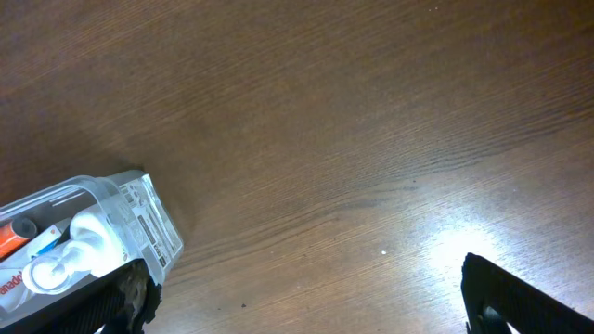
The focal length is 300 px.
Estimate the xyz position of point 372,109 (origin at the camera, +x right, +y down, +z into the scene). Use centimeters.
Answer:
(8.5, -6.1, 32.5)

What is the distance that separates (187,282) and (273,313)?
111 millimetres

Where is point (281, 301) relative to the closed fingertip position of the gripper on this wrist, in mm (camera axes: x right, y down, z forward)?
(-15, 132, 274)

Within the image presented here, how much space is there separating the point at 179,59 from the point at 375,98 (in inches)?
8.38

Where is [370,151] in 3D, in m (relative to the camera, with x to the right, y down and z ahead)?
(0.085, -0.016, 0.333)

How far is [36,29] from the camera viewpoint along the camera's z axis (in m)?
0.32

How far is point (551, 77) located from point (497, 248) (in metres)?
0.20

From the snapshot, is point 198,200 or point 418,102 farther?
point 198,200

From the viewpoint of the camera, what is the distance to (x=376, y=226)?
1.146 ft

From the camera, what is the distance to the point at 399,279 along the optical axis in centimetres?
36.1

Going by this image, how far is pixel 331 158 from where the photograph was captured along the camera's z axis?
1.099ft

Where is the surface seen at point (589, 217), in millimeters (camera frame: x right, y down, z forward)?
(340, 60, 344)

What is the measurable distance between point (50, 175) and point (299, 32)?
0.32 meters

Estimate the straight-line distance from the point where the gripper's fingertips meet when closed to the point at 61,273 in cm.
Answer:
22.5

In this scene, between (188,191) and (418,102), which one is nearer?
(418,102)

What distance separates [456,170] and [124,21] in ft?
1.29

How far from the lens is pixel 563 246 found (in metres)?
0.35

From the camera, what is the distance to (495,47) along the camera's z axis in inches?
12.29

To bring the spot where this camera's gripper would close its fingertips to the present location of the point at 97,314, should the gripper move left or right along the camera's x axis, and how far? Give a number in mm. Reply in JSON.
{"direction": "left", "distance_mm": 44}

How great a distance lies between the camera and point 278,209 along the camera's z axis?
1.138 ft

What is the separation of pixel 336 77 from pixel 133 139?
0.767 feet

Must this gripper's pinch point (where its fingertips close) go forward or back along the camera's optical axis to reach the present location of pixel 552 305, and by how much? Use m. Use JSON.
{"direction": "back", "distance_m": 0.031}

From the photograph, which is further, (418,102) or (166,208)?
(166,208)

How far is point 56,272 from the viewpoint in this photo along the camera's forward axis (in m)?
0.22

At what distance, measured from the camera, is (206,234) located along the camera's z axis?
0.35m
